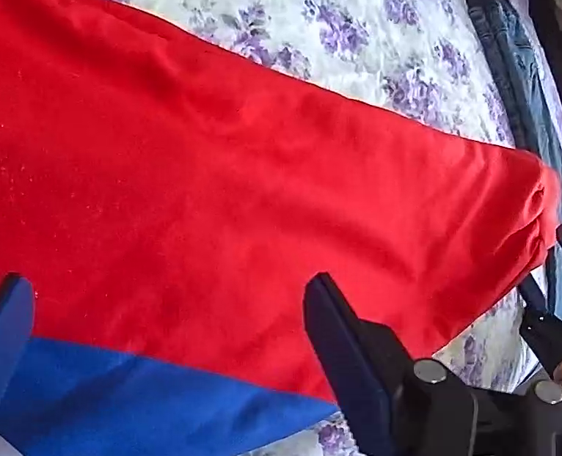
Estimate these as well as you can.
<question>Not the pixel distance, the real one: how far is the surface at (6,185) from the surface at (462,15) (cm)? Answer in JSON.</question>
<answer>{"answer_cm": 46.5}</answer>
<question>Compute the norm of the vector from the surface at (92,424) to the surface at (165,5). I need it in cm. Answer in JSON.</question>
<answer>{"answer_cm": 17.7}</answer>
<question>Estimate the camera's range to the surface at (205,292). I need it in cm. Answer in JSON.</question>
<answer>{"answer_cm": 16.8}</answer>
